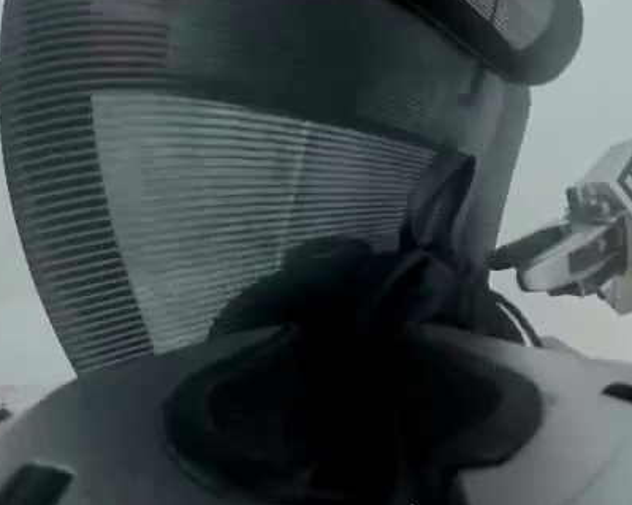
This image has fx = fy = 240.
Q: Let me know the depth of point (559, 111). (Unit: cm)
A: ~31.3cm
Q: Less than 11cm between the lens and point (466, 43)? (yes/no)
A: no
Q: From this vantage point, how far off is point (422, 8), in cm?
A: ~11.6cm
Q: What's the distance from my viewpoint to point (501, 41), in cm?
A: ~13.7cm
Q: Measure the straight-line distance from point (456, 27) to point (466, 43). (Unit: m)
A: ~0.027m
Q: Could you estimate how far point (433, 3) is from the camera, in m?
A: ~0.110m
